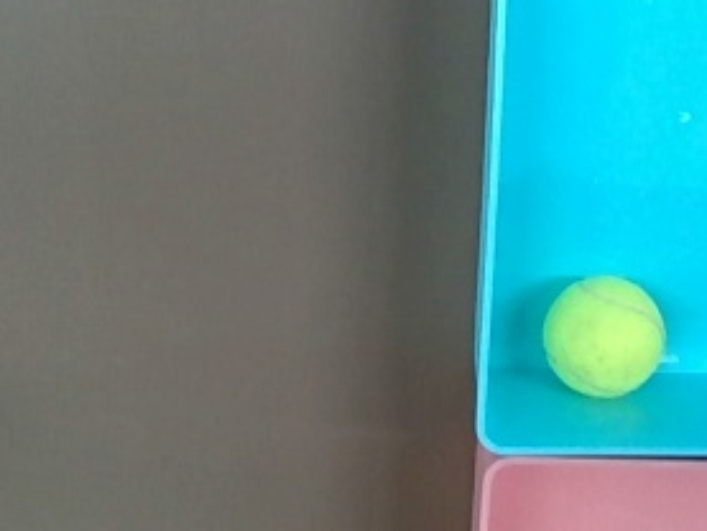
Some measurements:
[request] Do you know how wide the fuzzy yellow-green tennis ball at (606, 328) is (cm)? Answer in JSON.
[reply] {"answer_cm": 6.5}
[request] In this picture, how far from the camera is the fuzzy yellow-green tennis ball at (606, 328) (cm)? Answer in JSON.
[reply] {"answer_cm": 53.3}
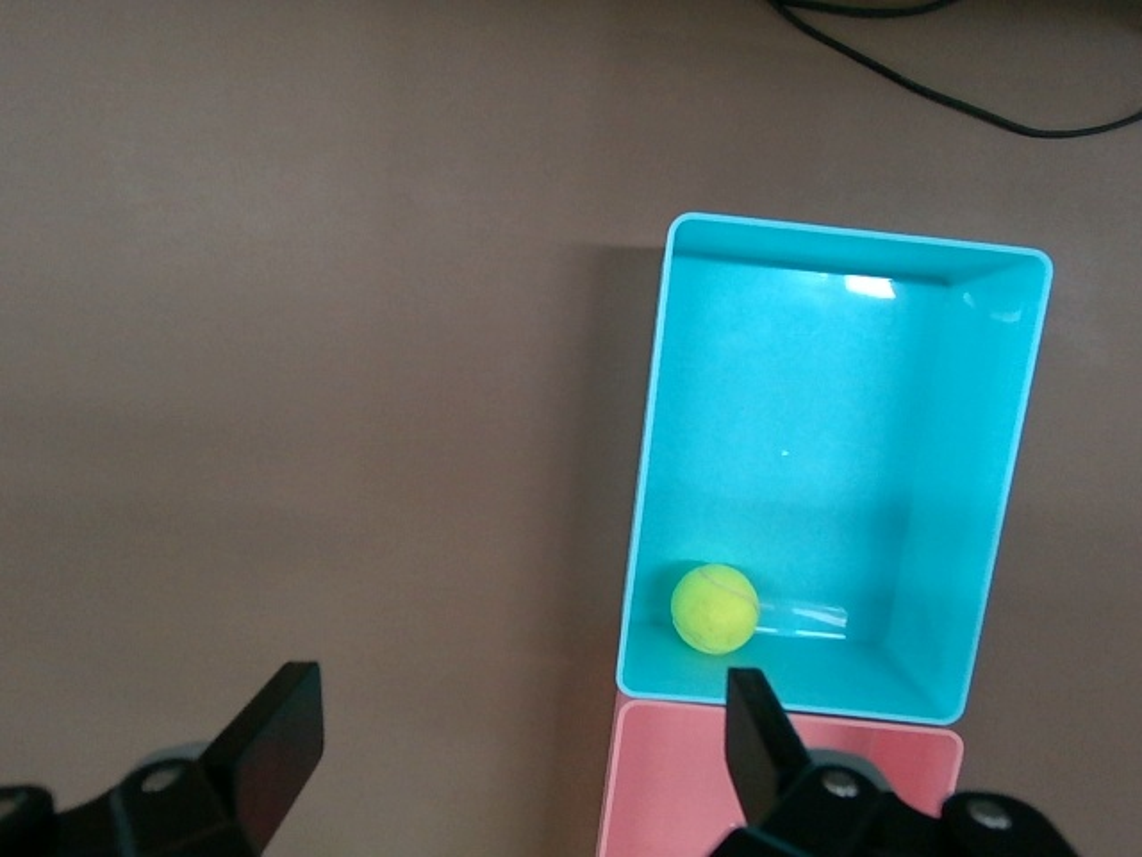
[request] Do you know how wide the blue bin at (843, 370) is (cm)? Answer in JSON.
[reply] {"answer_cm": 24.9}
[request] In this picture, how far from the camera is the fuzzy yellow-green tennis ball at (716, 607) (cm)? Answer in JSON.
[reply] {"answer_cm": 51.4}
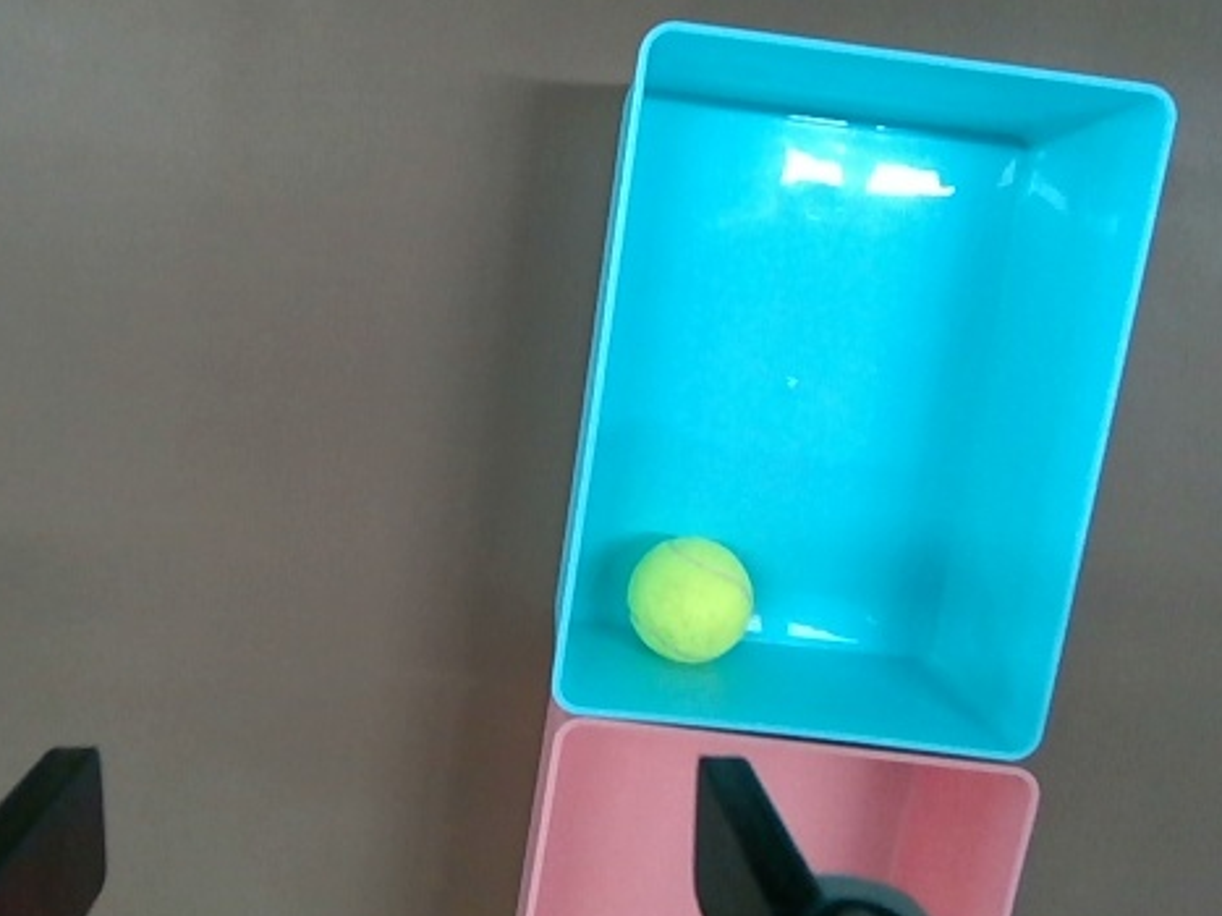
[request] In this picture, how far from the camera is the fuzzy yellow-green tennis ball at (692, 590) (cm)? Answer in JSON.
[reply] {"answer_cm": 53.3}
